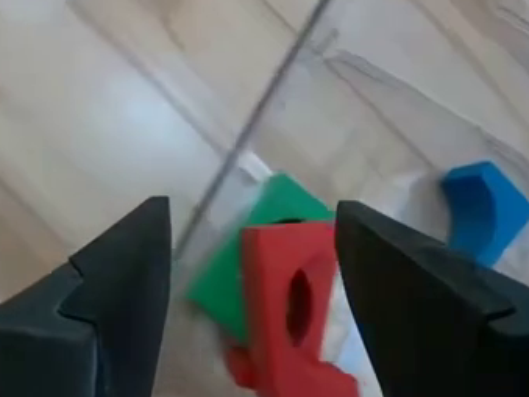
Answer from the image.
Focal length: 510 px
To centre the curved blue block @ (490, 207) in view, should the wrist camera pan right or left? right
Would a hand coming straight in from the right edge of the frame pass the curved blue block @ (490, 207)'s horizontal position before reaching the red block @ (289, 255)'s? yes
